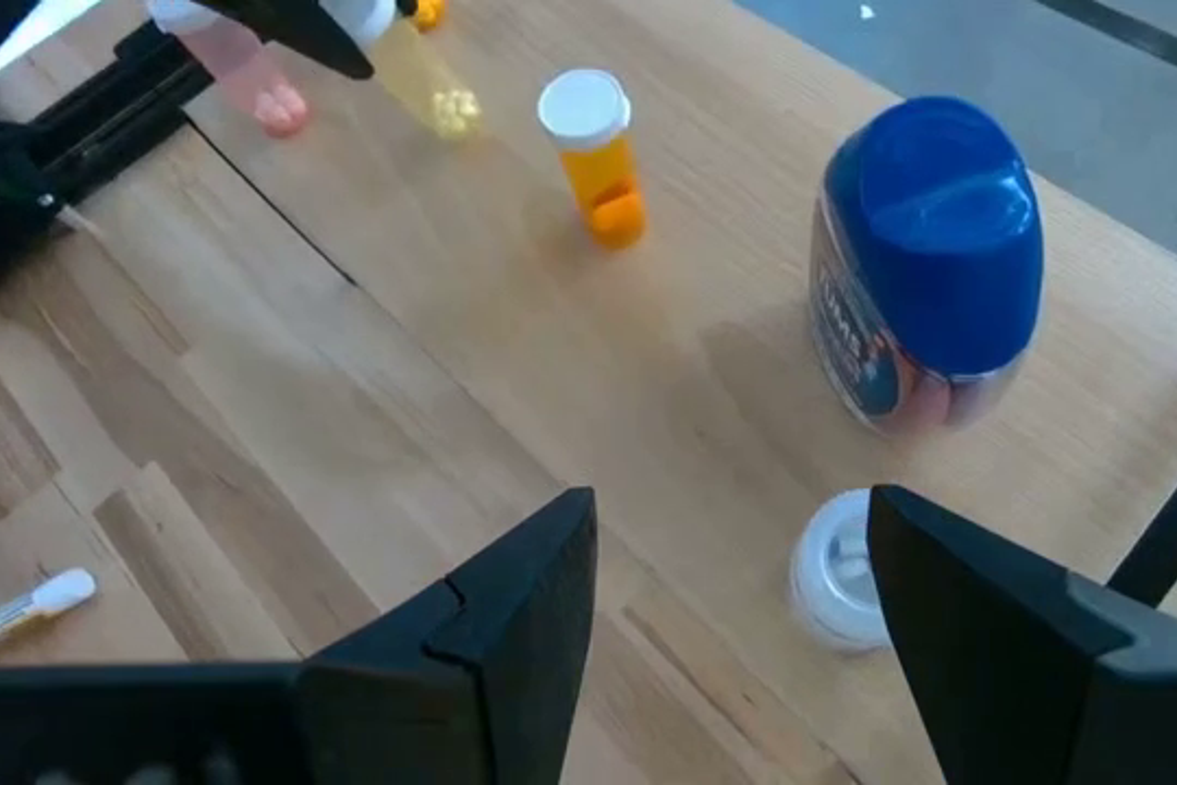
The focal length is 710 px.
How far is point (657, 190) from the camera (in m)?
0.27
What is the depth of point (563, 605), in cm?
8.3
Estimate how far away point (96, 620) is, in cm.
38.1
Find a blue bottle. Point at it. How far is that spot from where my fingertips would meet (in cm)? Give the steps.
Where the fingertips would meet: pixel (745, 514), depth ~ 10.9 cm
Blue bottle: pixel (938, 249), depth ~ 14.5 cm
Forward = object depth - fingertip depth = 14.5 - 10.9 = 3.6 cm
Right of the fingertips ~ 4.3 cm
Down from the fingertips ~ -4.8 cm
Total distance = sqrt(forward**2 + right**2 + down**2) = sqrt(3.6**2 + 4.3**2 + (-4.8)**2) = 7.4 cm
